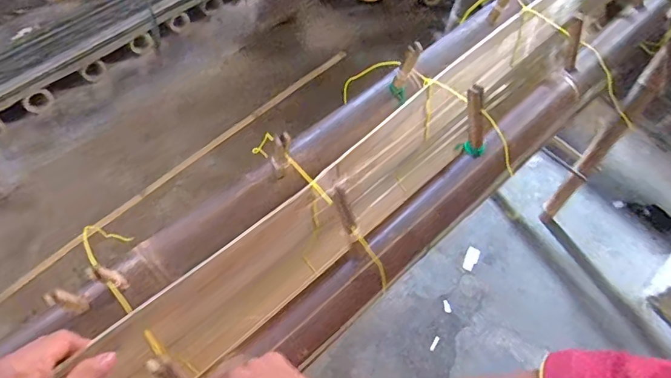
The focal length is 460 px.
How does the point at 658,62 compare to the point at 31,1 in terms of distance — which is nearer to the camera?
the point at 658,62

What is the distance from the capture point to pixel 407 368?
122.7 centimetres

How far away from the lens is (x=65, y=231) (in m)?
1.473

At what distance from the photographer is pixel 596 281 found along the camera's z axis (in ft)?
4.459

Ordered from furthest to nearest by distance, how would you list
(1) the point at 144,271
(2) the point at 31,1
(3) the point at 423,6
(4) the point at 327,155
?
(3) the point at 423,6 > (2) the point at 31,1 > (4) the point at 327,155 > (1) the point at 144,271

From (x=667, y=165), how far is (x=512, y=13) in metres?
1.343

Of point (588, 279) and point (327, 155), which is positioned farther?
point (588, 279)

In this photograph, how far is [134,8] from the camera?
1.219m

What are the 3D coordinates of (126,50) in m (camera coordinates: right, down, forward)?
(-0.608, -0.403, 1.328)

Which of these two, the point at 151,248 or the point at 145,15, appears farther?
the point at 145,15

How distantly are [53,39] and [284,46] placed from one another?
85.5 cm

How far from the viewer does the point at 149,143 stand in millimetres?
1570

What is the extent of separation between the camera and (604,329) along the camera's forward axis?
4.251 feet

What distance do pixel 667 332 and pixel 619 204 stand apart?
426 millimetres

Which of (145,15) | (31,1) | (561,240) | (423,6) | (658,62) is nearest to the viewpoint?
(658,62)

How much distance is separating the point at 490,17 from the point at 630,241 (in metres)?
1.160

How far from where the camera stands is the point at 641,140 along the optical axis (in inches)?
59.98

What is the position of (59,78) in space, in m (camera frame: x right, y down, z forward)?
(-0.761, -0.304, 1.255)

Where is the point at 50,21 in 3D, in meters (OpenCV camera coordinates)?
(-0.704, -0.414, 1.126)

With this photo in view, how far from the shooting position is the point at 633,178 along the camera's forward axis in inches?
61.21

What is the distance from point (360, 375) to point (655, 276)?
92.2 centimetres

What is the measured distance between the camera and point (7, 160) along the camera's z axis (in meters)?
1.309

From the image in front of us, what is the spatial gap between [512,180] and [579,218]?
24.3cm
